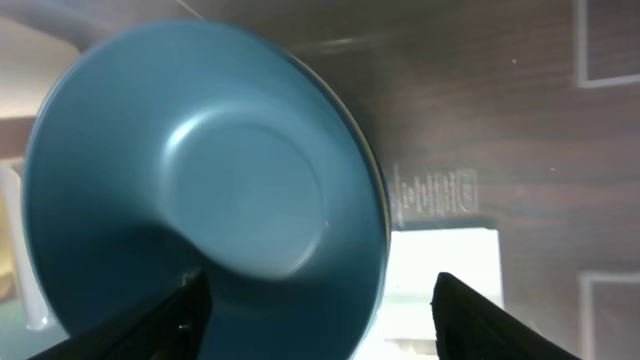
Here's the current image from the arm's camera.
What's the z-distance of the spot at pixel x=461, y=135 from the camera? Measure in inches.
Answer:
7.3
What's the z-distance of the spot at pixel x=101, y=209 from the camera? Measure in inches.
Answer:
6.9
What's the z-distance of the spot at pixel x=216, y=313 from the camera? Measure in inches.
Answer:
7.4
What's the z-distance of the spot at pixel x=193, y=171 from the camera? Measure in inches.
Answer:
7.8
